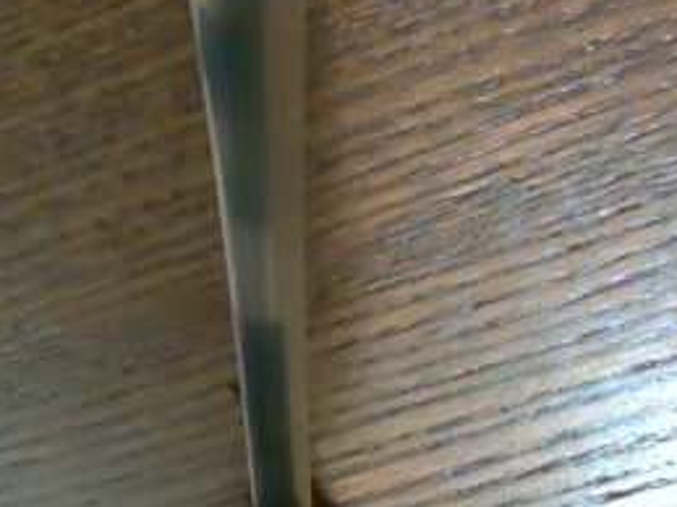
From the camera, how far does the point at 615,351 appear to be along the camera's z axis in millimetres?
90

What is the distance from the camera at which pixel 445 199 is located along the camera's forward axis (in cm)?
8.5

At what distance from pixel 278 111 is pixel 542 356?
0.037 meters

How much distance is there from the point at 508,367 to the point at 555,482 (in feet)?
0.049

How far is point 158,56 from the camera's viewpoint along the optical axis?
81 millimetres

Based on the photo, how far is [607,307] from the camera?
88 millimetres

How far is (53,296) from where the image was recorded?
87 mm

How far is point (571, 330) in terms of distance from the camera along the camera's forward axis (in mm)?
89

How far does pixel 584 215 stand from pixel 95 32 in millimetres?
51

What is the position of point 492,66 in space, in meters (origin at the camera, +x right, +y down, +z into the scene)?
(0.014, -0.018, 0.081)

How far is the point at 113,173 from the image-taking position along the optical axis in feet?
0.275

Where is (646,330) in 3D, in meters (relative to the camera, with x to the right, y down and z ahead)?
(0.032, 0.008, 0.089)

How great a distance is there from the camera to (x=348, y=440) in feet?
0.303

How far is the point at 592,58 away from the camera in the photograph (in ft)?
0.267

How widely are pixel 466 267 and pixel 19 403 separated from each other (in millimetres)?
50

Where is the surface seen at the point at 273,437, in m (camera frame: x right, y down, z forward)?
(-0.007, 0.020, 0.092)

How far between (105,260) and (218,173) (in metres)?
0.015
